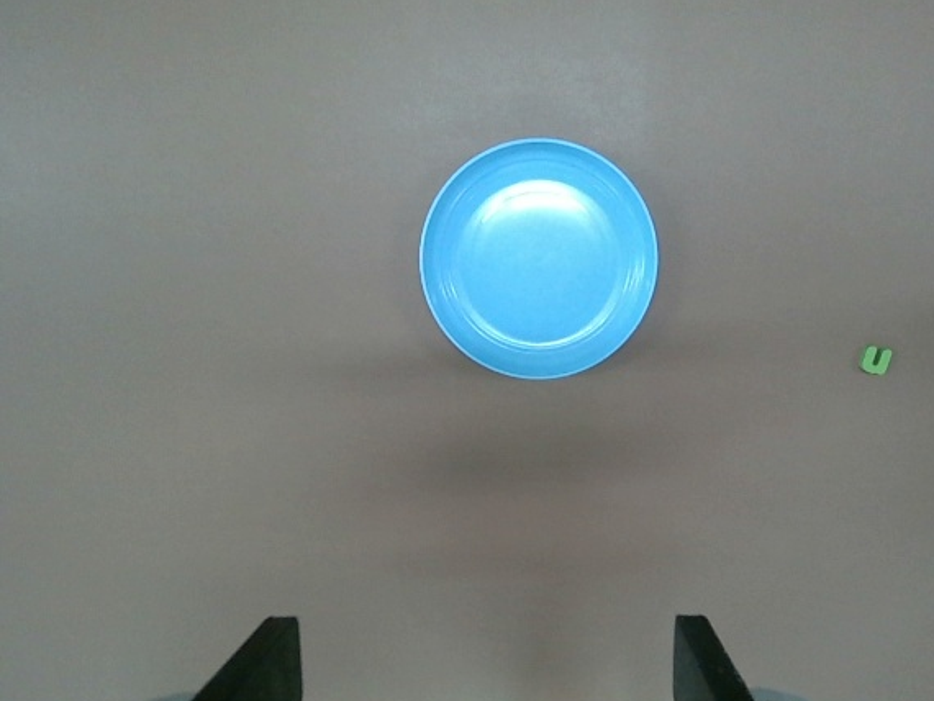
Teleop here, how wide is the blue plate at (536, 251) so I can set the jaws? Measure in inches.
around 7.7 inches
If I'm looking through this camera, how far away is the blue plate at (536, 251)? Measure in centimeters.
around 53.8 centimeters
